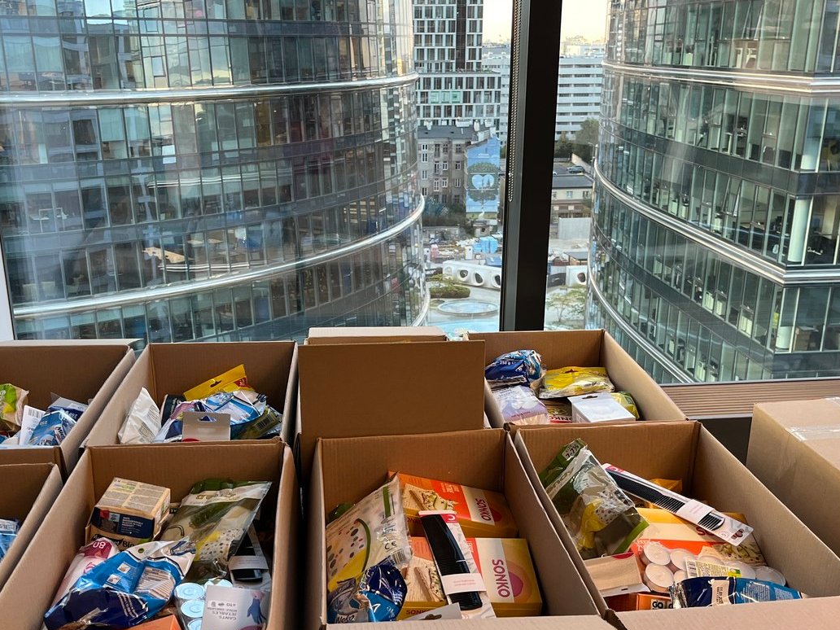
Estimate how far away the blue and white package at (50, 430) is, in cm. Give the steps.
Endpoints: (65, 410), (38, 446)
Actual span: about 10.2 cm
Span in pixels = sqrt((65 - 38)^2 + (446 - 410)^2) = 45 px
Focal length: about 780 px
Depth = focal length * actual span / span in pixels = 780 * 10.2 / 45 = 176.8 cm
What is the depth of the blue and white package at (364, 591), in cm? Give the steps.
Endpoints: (328, 591), (407, 591)
Actual span: about 12.1 cm
Span in pixels = 407 - 328 = 79 px
Depth = focal length * actual span / span in pixels = 780 * 12.1 / 79 = 119.5 cm
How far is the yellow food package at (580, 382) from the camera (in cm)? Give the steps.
Endpoints: (538, 395), (613, 385)
Actual span: about 18.8 cm
Span in pixels = sqrt((613 - 538)^2 + (395 - 385)^2) = 76 px
Depth = focal length * actual span / span in pixels = 780 * 18.8 / 76 = 192.9 cm
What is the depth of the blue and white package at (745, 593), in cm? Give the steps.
Endpoints: (671, 599), (795, 589)
Actual span: about 19.0 cm
Span in pixels = sqrt((795 - 671)^2 + (599 - 589)^2) = 124 px
Depth = focal length * actual span / span in pixels = 780 * 19.0 / 124 = 119.5 cm
